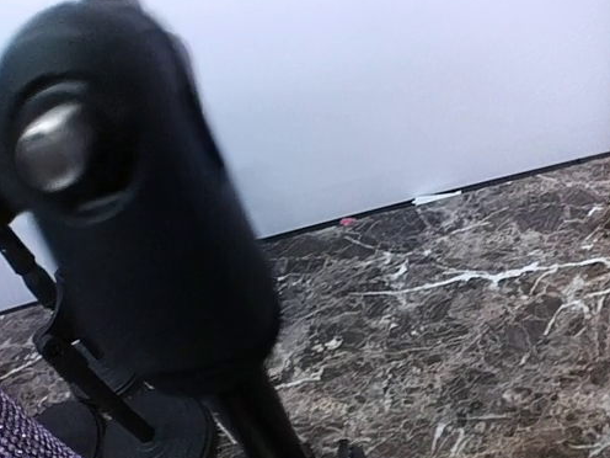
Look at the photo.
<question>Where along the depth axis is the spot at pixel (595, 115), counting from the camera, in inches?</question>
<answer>19.1in</answer>
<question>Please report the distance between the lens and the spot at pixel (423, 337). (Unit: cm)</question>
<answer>35.5cm</answer>
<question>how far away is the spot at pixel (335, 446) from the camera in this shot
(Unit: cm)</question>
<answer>29.6cm</answer>
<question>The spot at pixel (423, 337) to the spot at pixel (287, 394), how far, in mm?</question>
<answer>130mm</answer>
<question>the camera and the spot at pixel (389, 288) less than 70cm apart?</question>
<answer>yes</answer>
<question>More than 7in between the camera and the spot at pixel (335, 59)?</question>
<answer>yes</answer>
